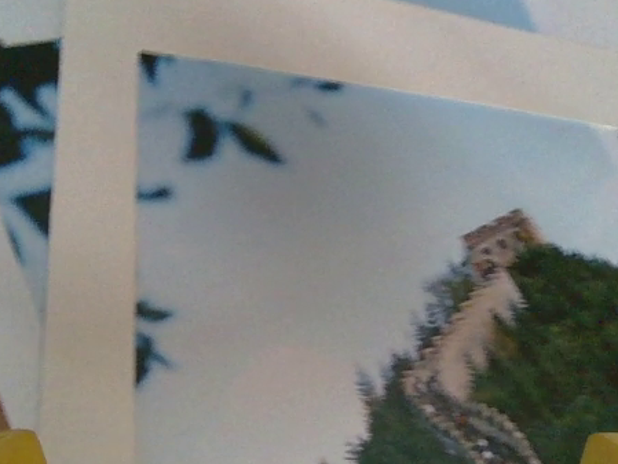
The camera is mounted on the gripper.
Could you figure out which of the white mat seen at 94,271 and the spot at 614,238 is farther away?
spot at 614,238
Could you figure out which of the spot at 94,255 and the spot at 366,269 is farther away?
spot at 366,269
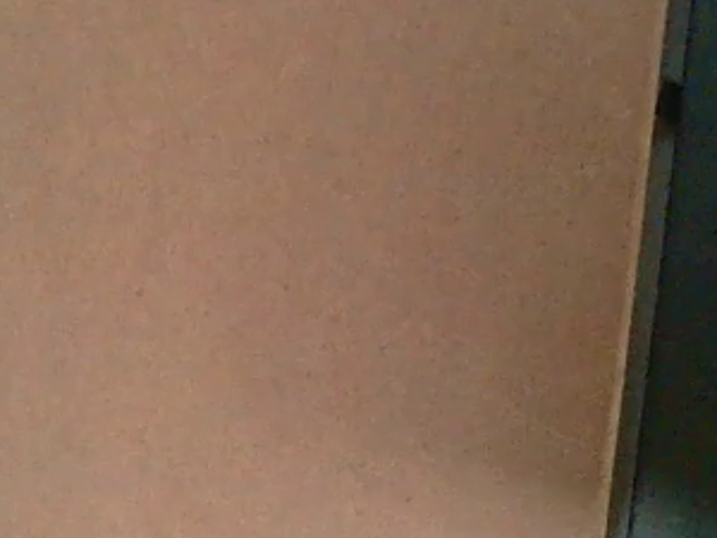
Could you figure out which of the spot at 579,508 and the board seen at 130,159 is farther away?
board seen at 130,159
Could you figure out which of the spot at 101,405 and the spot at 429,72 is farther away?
spot at 101,405
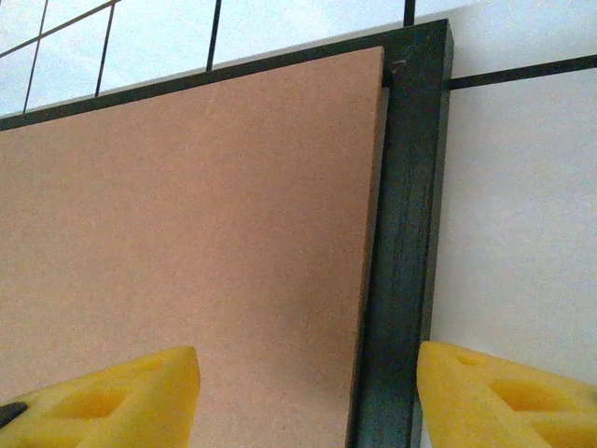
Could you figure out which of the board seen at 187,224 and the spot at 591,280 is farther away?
board seen at 187,224
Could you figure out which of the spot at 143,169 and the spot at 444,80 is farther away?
spot at 143,169
